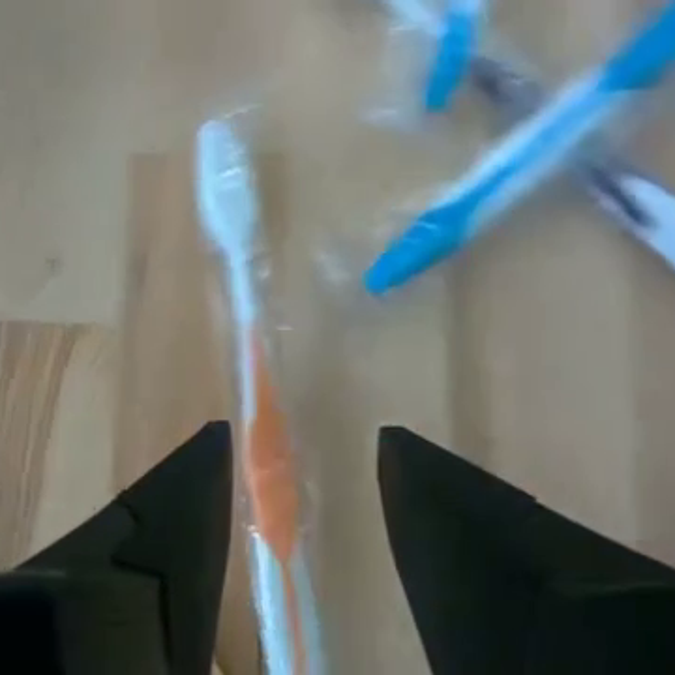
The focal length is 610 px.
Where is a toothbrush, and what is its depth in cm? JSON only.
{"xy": [527, 158], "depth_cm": 14.7}
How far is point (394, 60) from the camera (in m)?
0.164
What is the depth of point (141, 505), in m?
0.073
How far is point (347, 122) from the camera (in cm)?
16.4
